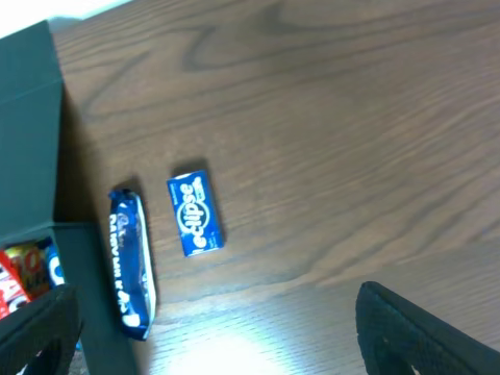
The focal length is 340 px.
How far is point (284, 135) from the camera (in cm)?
34.1
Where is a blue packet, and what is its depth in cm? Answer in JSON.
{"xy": [196, 214], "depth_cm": 32.5}
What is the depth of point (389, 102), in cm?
32.8
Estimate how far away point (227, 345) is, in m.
0.334
